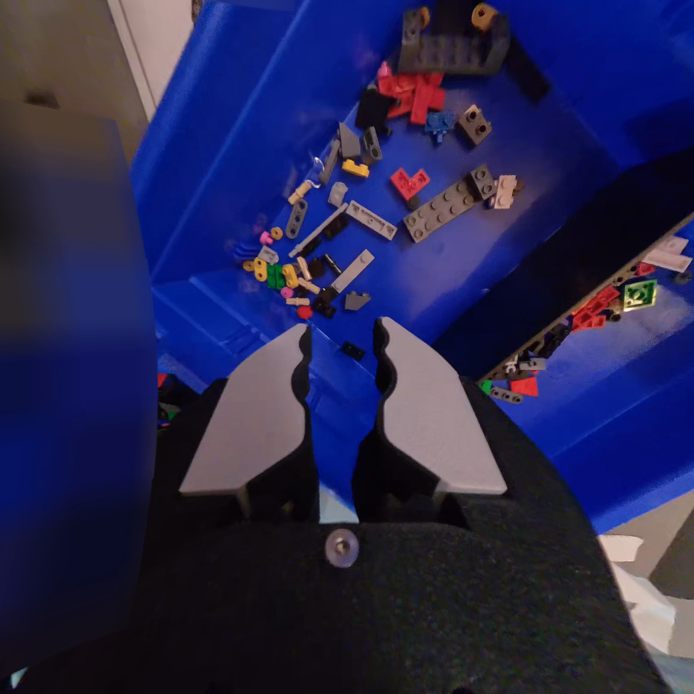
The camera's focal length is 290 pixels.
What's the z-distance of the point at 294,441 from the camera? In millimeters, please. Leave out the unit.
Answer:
73
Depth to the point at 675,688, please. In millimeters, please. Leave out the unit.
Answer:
1431
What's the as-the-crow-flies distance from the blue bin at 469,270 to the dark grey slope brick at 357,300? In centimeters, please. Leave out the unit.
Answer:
7.2
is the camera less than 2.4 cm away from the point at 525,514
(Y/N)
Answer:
N
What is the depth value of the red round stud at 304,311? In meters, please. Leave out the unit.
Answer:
0.193
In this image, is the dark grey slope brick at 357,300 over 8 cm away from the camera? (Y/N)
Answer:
Y
